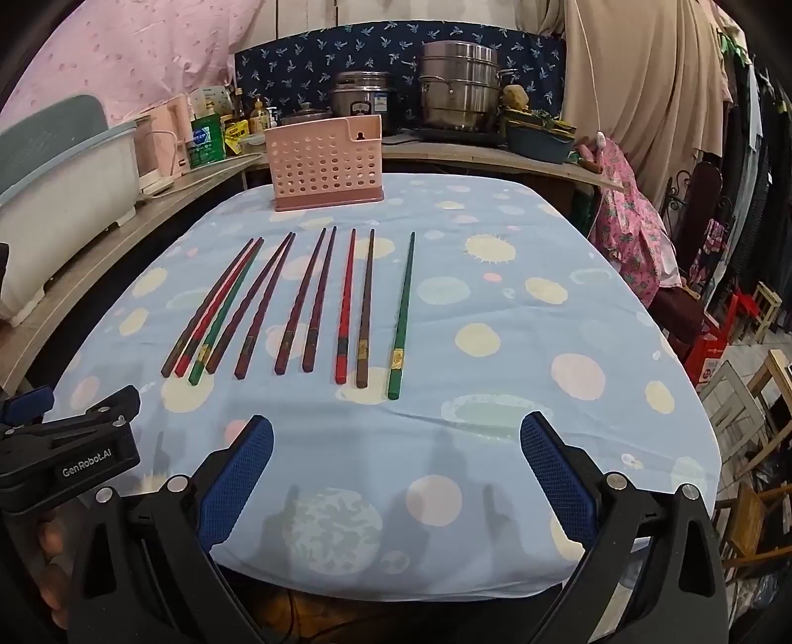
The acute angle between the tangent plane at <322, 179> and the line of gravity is 1°.
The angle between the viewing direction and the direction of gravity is 49°.
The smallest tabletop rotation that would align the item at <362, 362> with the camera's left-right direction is 88°.
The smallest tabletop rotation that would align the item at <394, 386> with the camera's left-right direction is 85°.
